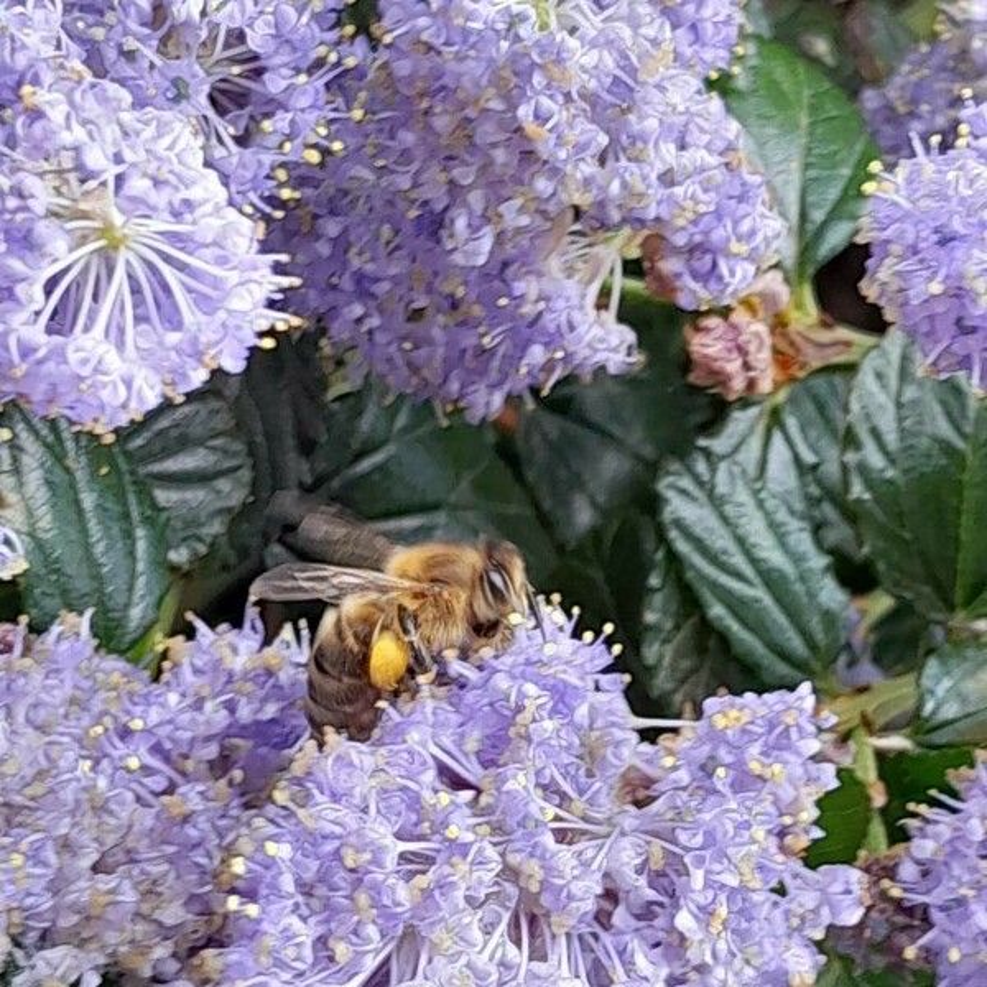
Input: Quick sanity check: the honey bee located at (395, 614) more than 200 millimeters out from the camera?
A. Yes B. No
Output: B
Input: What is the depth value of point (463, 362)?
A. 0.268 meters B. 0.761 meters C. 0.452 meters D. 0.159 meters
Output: D
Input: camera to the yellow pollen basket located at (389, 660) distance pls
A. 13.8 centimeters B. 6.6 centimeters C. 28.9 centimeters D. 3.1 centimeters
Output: A
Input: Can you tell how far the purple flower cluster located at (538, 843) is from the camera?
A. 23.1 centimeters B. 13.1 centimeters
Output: B
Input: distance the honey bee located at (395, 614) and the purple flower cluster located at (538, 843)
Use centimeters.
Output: 1.6 centimeters.
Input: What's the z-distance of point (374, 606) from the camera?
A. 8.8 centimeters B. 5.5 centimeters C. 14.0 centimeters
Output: C
